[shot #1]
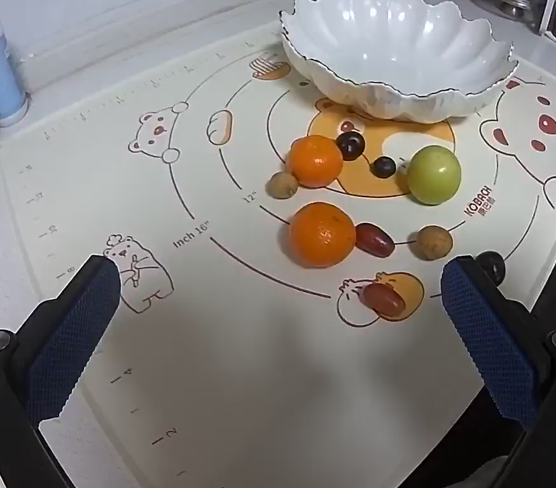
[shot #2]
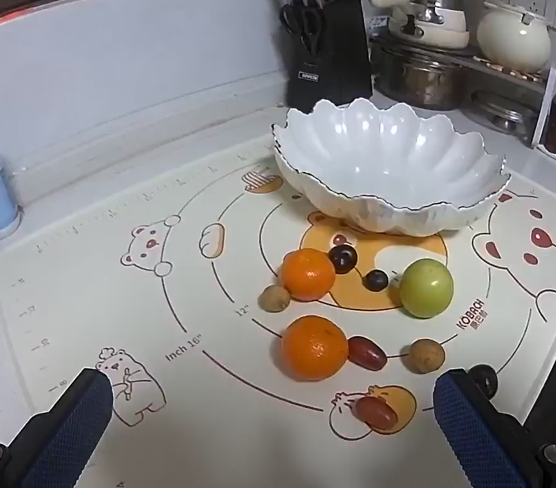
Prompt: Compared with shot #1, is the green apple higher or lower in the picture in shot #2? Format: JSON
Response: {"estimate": "lower"}

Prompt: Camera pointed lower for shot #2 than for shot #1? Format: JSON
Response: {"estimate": "no"}

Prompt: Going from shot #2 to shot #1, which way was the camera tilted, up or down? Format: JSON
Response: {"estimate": "down"}

